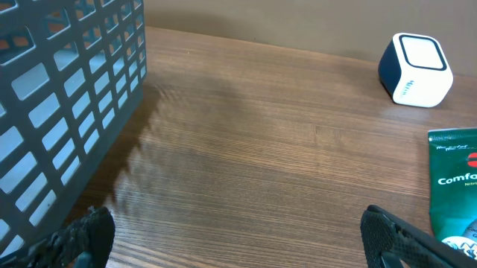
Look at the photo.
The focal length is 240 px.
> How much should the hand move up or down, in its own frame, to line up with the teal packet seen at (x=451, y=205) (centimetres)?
Down by 11.3 centimetres
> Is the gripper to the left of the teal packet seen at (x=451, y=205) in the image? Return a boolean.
True
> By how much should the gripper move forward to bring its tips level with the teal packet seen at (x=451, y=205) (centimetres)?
13.0 centimetres
